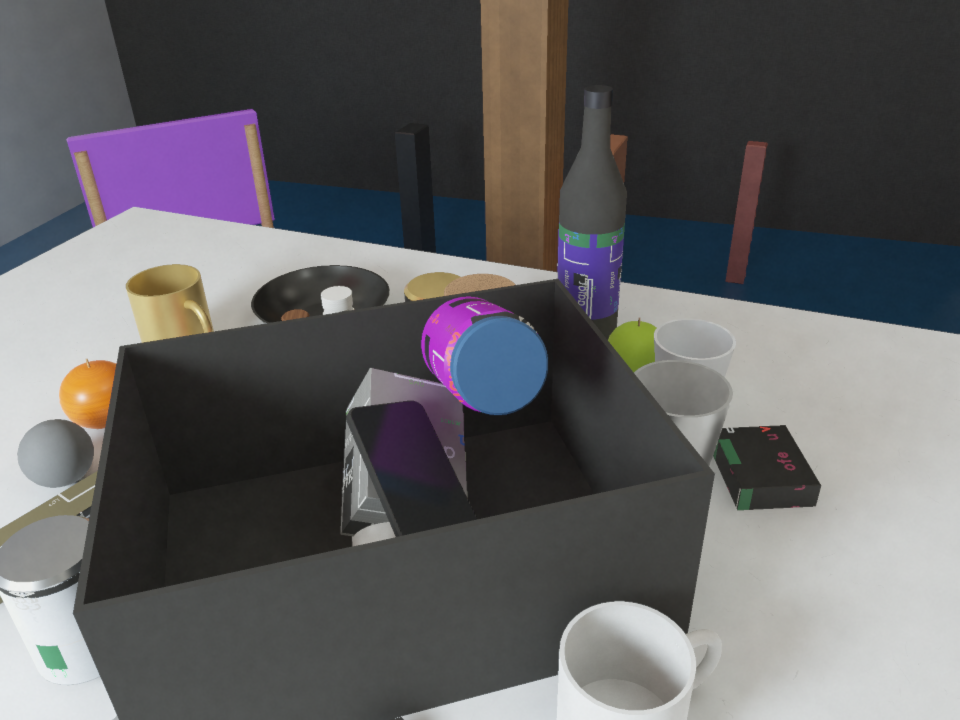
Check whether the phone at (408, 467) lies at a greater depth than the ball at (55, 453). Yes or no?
No.
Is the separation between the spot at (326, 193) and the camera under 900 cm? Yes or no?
Yes.
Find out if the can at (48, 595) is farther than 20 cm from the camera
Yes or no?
Yes.
